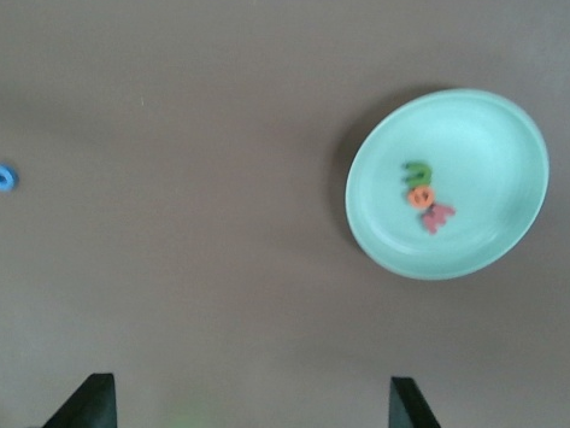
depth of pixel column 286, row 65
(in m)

0.433

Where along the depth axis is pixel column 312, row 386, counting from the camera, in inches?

23.6

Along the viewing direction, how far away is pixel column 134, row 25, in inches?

16.5

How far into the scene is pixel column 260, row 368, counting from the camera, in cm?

58.7

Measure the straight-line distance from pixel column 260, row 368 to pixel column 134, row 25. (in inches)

16.3

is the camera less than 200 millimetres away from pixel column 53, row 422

Yes

